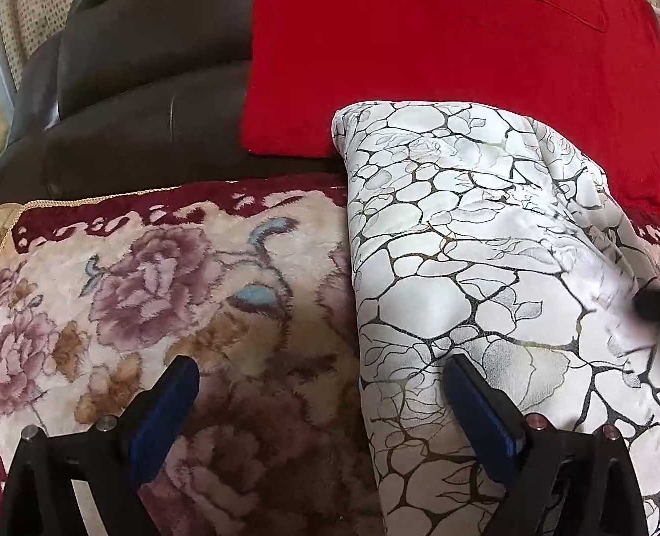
- Estimate, in the real 3D scene, the distance from the floral sofa cover seen at [129, 288] to the red cushion seen at [445, 43]. Don't use digits.
- four hundred sixty-four millimetres
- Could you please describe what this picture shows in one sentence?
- A two-fingered gripper is held over a dark sofa with a floral cover, where a white fabric item with a dark crackle and leaf pattern lies near a red fabric item.
- Can you tell me which is farther away, the point at [420, 124] or the white crackle-print garment seen at [460, 278]?
- the point at [420, 124]
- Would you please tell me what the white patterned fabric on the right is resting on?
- It is resting on the floral cover spread over the seat.
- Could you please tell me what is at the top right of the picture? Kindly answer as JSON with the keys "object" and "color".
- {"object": "fabric item", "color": "red"}
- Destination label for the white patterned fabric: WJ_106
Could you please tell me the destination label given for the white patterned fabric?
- The destination label for the white patterned fabric is WJ_106.
- Looking at this photo, what's the depth of the point at [322, 332]? Don't use digits.
- one hundred eighty-three millimetres
